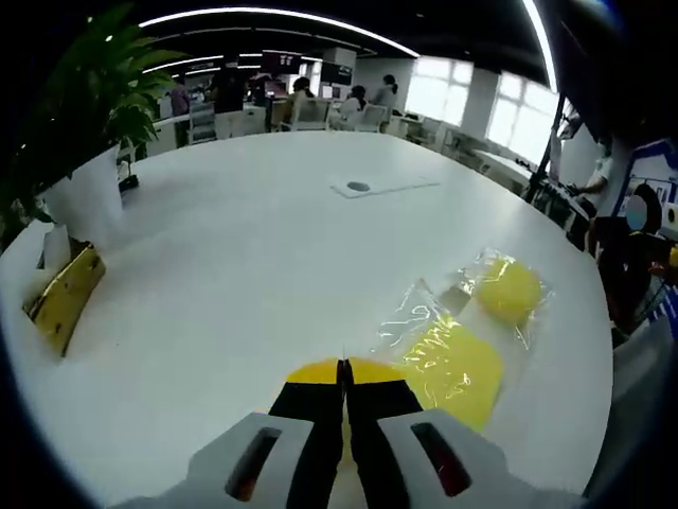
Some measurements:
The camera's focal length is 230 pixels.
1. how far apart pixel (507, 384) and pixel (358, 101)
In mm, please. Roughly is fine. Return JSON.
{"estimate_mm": 3159}
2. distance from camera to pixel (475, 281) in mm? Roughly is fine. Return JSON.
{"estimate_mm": 226}
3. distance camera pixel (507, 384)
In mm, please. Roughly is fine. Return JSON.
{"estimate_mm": 135}
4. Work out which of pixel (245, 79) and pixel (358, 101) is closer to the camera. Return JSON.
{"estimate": "pixel (245, 79)"}
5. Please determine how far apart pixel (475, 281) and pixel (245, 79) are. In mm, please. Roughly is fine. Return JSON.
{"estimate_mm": 2783}
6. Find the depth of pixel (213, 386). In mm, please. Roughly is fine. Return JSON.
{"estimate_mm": 116}
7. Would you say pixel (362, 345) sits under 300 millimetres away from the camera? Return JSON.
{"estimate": true}
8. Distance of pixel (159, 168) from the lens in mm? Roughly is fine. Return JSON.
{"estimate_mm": 423}
